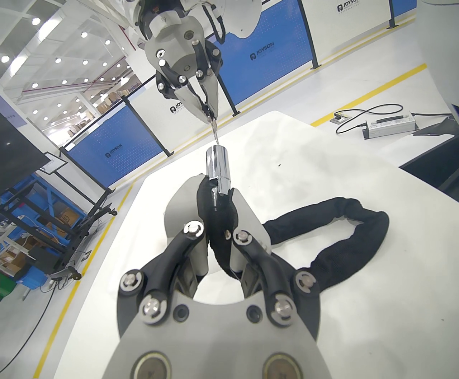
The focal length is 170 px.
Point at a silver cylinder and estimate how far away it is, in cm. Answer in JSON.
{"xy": [218, 167], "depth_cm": 12.9}
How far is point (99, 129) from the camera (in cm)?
288.1
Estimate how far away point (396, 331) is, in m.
0.123
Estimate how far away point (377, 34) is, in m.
2.305
